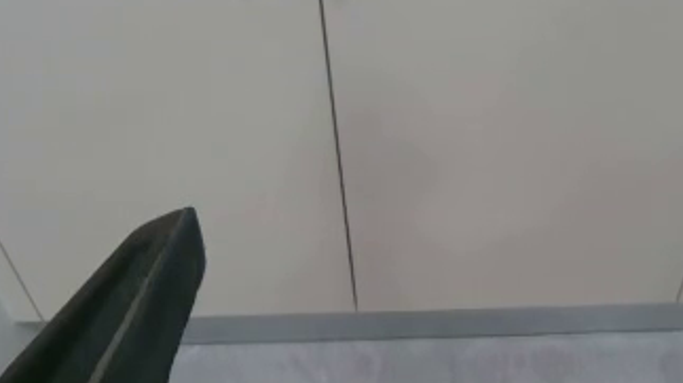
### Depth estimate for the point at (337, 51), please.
about 66.2 centimeters

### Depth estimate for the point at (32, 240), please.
about 82.5 centimeters

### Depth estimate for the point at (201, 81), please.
about 68.9 centimeters

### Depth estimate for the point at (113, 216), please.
about 80.0 centimeters

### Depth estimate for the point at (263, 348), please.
about 98.3 centimeters

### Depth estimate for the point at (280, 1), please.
about 63.7 centimeters

